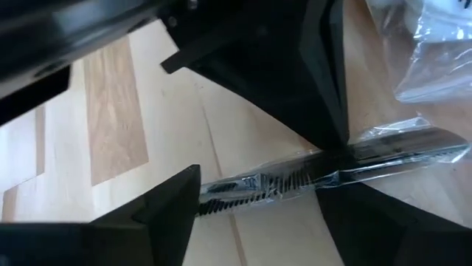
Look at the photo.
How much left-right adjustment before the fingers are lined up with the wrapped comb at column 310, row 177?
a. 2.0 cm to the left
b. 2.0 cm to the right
b. 2.0 cm to the right
